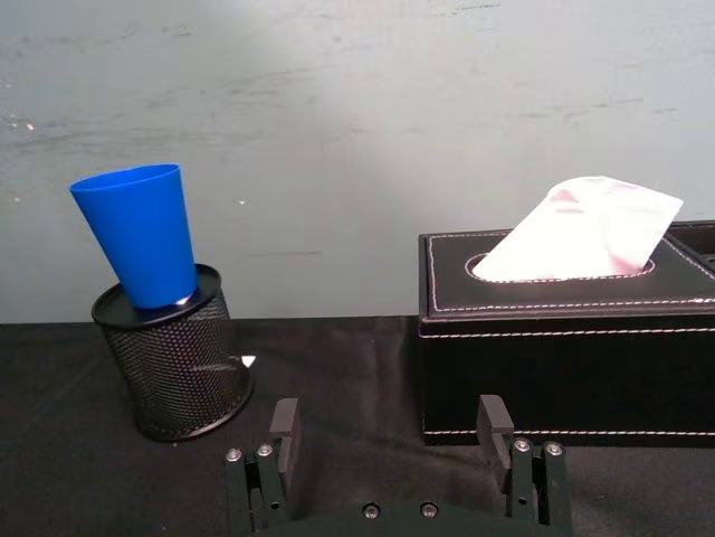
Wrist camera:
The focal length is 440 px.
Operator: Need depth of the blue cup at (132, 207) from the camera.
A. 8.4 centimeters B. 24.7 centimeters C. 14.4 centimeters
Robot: B
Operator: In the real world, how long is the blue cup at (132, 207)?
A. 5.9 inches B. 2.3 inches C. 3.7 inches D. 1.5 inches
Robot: C
